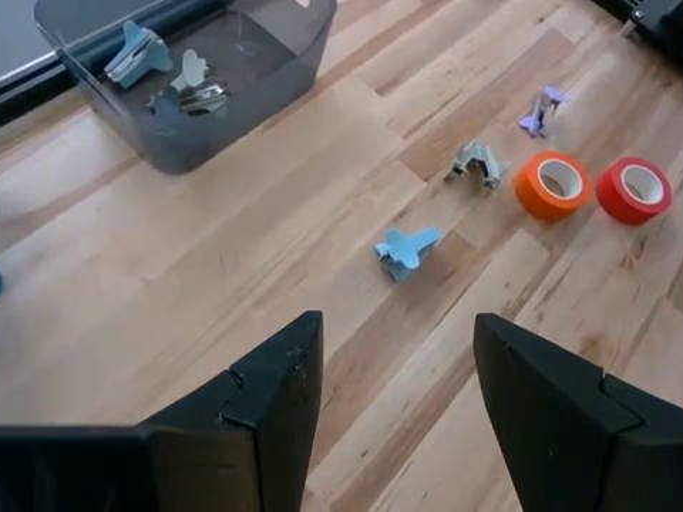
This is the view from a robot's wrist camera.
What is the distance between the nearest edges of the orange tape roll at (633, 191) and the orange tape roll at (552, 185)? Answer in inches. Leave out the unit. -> 1.0
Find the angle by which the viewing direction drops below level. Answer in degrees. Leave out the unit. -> 65
